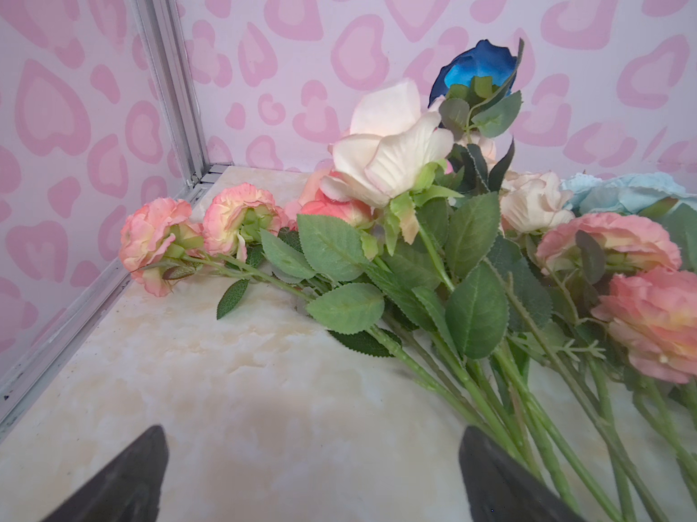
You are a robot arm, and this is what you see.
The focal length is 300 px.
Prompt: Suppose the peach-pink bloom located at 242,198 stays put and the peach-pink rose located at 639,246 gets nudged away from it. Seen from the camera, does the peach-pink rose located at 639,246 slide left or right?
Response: right

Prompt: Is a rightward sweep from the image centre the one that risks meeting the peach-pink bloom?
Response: no

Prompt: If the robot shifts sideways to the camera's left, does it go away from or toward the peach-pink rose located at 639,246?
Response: away from

